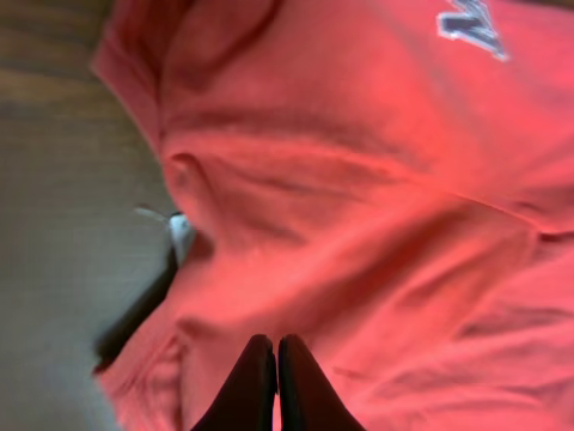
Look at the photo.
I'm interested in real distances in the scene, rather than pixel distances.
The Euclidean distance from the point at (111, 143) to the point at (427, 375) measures 23 centimetres.
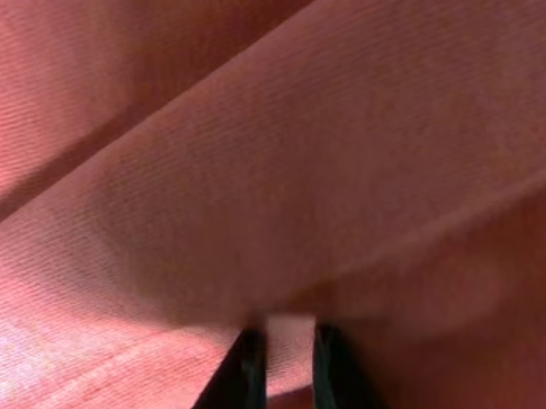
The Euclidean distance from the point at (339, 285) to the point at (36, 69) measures 6 centimetres.
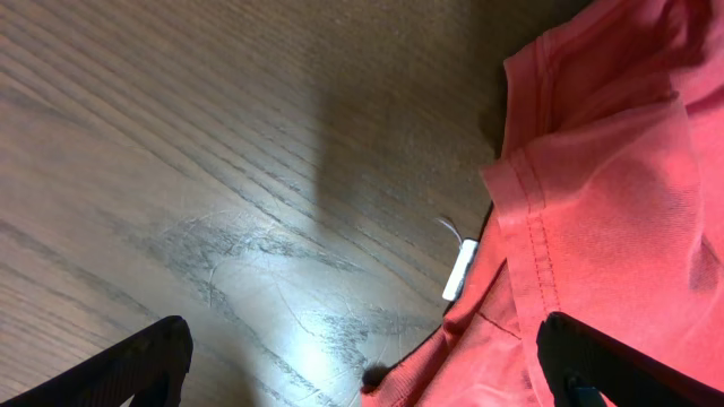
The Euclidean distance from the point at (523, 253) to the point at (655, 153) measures 6 centimetres.
